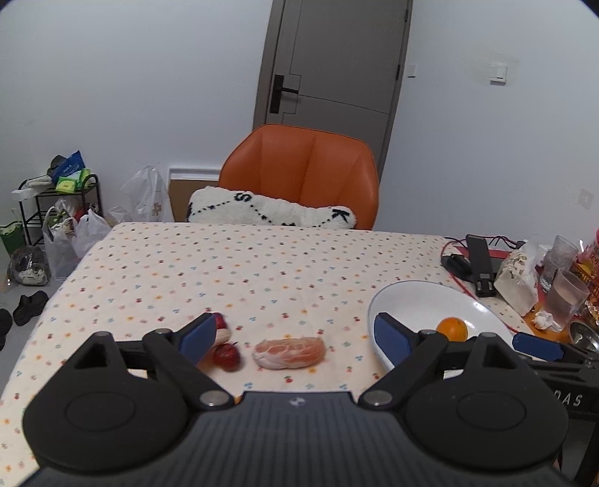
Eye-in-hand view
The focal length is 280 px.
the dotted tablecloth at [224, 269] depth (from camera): 37.5 centimetres
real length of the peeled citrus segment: 7.1 centimetres
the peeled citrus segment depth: 24.1 centimetres
